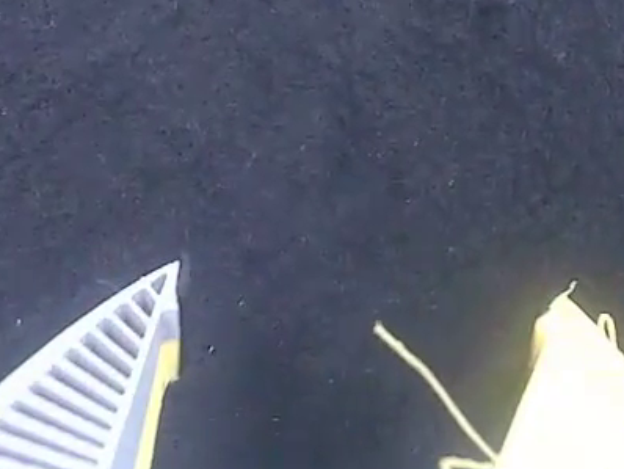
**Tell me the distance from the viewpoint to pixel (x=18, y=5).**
~177 millimeters.

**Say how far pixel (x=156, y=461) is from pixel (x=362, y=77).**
~114 millimeters.

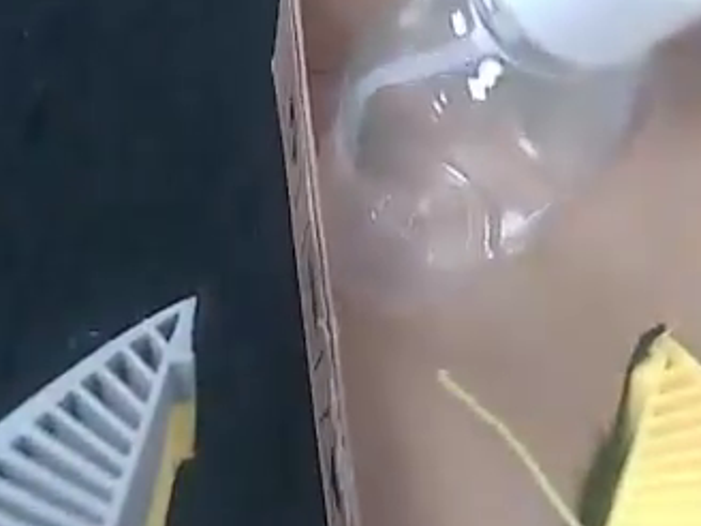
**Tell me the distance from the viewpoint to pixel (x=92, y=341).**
~195 millimeters.

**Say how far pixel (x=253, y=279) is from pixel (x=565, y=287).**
~69 millimeters.

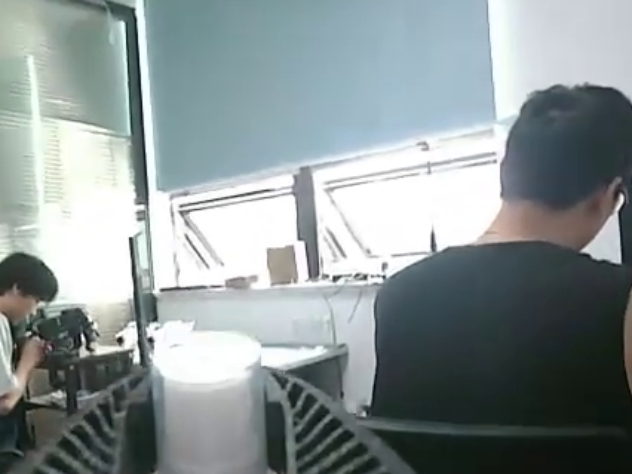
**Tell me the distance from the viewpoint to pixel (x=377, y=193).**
~2761 millimeters.

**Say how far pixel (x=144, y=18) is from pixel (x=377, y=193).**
~1607 millimeters.

